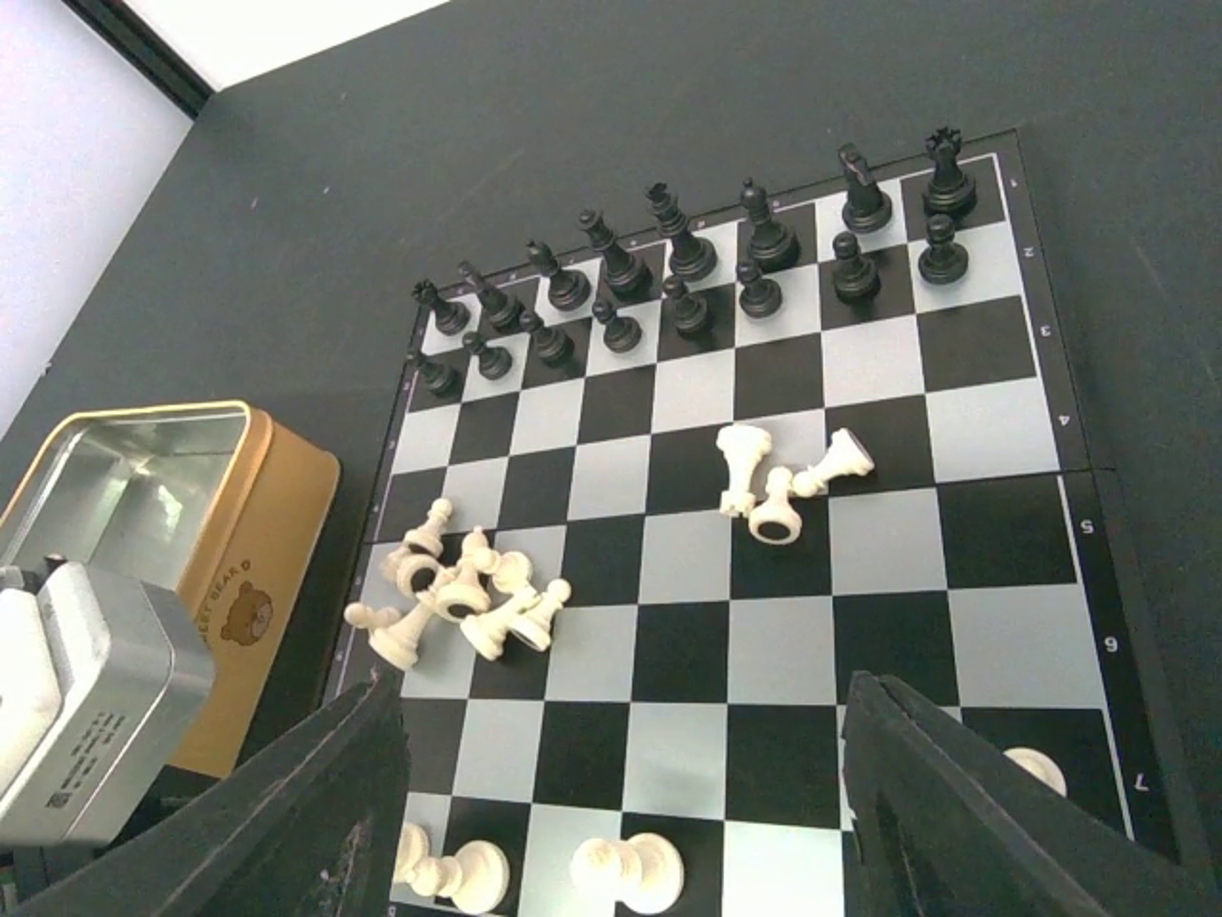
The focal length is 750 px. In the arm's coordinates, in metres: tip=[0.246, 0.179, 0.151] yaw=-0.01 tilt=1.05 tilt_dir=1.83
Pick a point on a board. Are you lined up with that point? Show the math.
Board: at (680, 711)
Going straight down, the gripper lands at: (830, 814)
Offset right in the picture ≈ -0.040 m
Offset up in the picture ≈ 0.030 m
Picture right, in the arm's axes = (cos(yaw), sin(yaw)) = (cos(-0.01), sin(-0.01)) = (1.000, -0.010)
Picture up, in the arm's axes = (-sin(yaw), cos(yaw)) = (0.010, 1.000)
Move = offset right × picture right + offset up × picture up = -0.040 × (1.000, -0.010) + 0.030 × (0.010, 1.000) = (-0.040, 0.030) m
New position = tip + move = (0.246, 0.179) + (-0.040, 0.030) = (0.206, 0.209) m
Distance to move = √((-0.040)² + 0.030²) = 0.050 m
Lined up (within 0.02 m)? 0.050 ≥ 0.02, so no
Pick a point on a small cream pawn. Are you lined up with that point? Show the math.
Small cream pawn: at (638, 870)
Going straight down, the gripper lands at: (830, 814)
Offset right in the picture ≈ -0.044 m
Offset up in the picture ≈ -0.013 m
Picture right, in the arm's axes = (cos(yaw), sin(yaw)) = (cos(-0.01), sin(-0.01)) = (1.000, -0.010)
Picture up, in the arm's axes = (-sin(yaw), cos(yaw)) = (0.010, 1.000)
Move = offset right × picture right + offset up × picture up = -0.044 × (1.000, -0.010) + (-0.013) × (0.010, 1.000) = (-0.044, -0.013) m
New position = tip + move = (0.246, 0.179) + (-0.044, -0.013) = (0.202, 0.166) m
Distance to move = √((-0.044)² + (-0.013)²) = 0.046 m
Lined up (within 0.02 m)? 0.046 ≥ 0.02, so no
